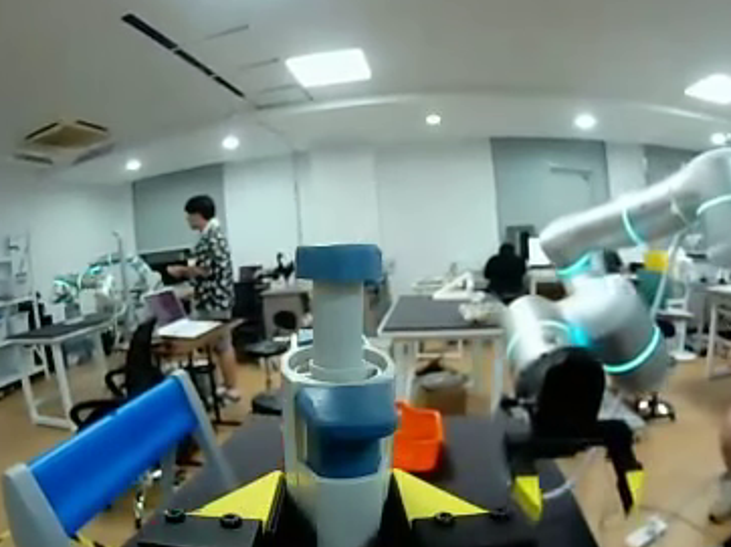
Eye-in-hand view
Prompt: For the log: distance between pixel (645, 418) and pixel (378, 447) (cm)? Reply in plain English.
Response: The 3D distance between pixel (645, 418) and pixel (378, 447) comes to 303.8 centimetres.

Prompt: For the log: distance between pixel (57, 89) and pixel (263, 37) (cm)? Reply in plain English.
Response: The 3D distance between pixel (57, 89) and pixel (263, 37) comes to 164.1 centimetres.

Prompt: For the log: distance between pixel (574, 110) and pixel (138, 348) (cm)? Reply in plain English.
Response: The 3D distance between pixel (574, 110) and pixel (138, 348) comes to 456.7 centimetres.

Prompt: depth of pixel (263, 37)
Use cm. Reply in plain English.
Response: Measured from the camera, pixel (263, 37) is 255.1 centimetres away.

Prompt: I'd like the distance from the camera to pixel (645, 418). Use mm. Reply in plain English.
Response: The camera is separated from pixel (645, 418) by 2299 millimetres.

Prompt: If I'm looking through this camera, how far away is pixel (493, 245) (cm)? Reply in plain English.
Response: Pixel (493, 245) appears at a camera distance of 545.6 centimetres.

